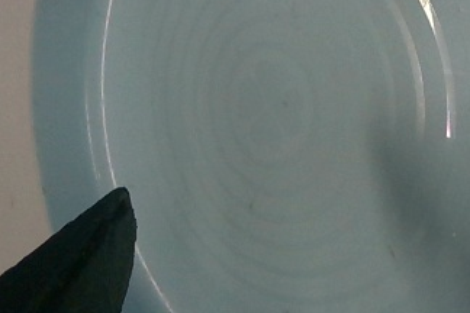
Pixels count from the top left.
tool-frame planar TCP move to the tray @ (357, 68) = 2 mm left and 8 mm up.
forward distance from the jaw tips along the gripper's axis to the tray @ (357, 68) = 38 mm.
